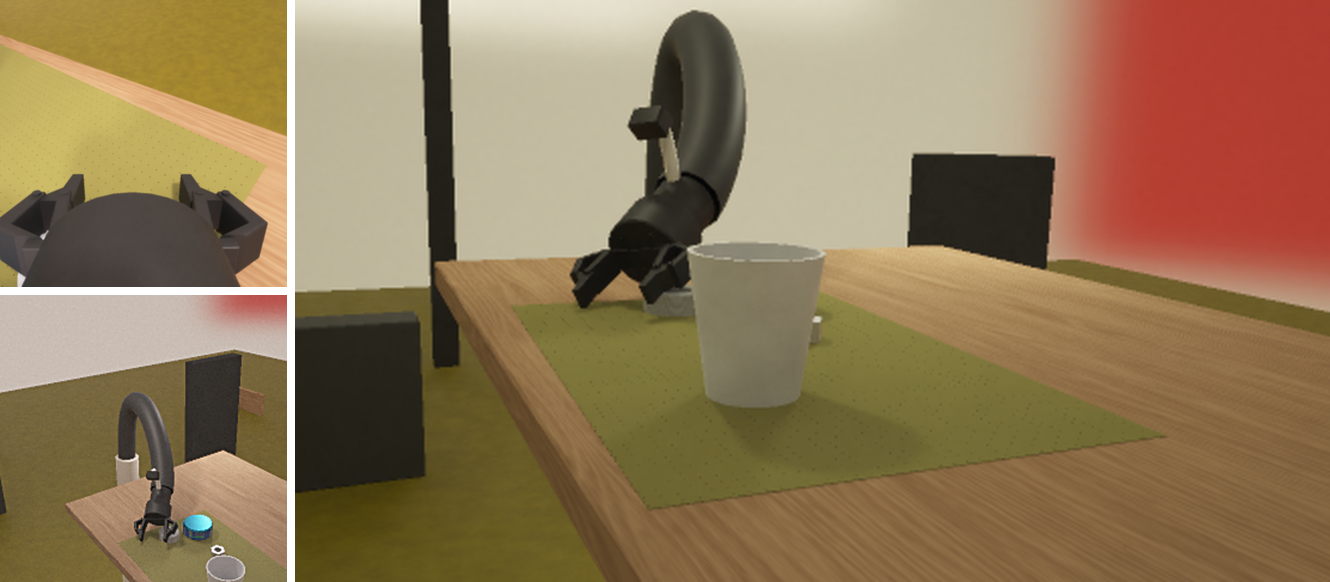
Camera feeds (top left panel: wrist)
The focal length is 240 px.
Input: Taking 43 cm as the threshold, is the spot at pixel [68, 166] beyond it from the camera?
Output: no
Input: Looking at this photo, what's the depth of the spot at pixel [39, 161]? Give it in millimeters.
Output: 210 mm
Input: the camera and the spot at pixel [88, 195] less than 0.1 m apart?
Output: no
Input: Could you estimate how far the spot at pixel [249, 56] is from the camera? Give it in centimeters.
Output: 158.0 cm
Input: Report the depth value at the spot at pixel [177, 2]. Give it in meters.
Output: 2.355 m
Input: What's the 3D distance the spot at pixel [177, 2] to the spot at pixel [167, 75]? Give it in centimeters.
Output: 124.8 cm
